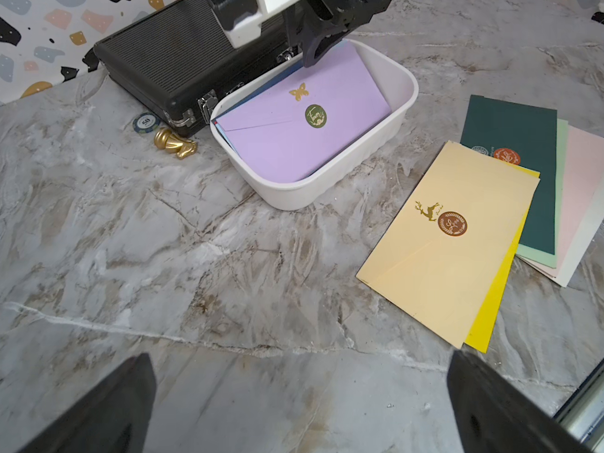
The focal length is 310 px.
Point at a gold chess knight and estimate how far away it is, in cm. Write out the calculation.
Pixel: (175, 144)
Opposite edges: (155, 134), (193, 154)
Apparent size = sqrt((193 - 155)^2 + (154 - 134)^2) = 43 px
True size: about 5.4 cm
Distance = focal length * true size / apparent size = 310 * 5.4 / 43 = 38.9 cm
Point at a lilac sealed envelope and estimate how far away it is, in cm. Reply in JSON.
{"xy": [286, 136], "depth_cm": 36.1}
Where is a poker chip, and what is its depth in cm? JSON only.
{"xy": [145, 120], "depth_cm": 44.4}
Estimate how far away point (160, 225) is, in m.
0.358
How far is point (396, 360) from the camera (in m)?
0.280
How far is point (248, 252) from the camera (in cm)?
33.8
